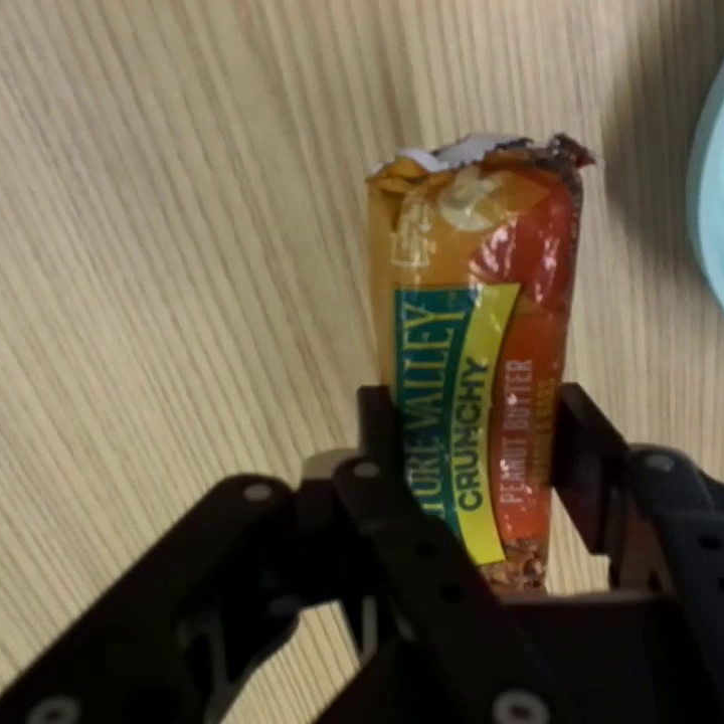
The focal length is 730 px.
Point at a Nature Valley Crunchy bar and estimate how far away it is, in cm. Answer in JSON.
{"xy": [476, 202], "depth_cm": 12.8}
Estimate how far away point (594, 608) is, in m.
0.092
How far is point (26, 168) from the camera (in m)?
0.199
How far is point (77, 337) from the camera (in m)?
0.222
